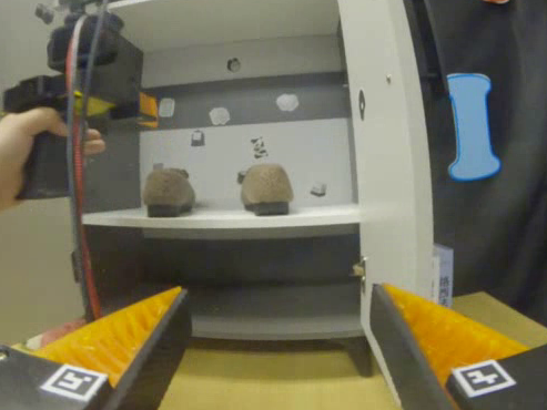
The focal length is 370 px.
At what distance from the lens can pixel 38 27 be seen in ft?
1.27

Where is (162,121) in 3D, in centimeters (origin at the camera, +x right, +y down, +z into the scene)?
(-27.0, -22.2, 80.5)

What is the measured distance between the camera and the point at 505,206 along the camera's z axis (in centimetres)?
82.8

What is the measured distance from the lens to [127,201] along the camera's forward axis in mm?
749

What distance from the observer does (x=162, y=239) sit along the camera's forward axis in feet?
2.69

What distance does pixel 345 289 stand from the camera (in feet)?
2.35

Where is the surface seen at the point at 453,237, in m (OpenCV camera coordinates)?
(0.468, 0.114, 0.853)

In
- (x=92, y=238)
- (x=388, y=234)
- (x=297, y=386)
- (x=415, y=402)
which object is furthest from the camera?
(x=92, y=238)

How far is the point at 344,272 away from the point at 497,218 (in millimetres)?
460

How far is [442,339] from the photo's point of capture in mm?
104

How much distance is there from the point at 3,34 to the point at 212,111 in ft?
1.71

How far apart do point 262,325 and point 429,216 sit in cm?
42.0

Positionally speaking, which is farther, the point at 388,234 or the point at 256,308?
the point at 256,308

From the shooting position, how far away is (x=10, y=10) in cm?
31.7

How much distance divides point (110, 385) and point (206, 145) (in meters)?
0.76

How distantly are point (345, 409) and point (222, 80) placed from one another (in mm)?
789

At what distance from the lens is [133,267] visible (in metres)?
0.75

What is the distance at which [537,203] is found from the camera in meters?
0.82

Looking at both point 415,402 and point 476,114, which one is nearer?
point 415,402

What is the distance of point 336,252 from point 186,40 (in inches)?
26.16

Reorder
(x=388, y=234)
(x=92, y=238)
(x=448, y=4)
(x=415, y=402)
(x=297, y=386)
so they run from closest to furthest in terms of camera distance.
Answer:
1. (x=415, y=402)
2. (x=388, y=234)
3. (x=297, y=386)
4. (x=92, y=238)
5. (x=448, y=4)

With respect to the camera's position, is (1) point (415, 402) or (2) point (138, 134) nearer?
(1) point (415, 402)

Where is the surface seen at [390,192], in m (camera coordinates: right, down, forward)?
(0.107, -0.011, 0.317)
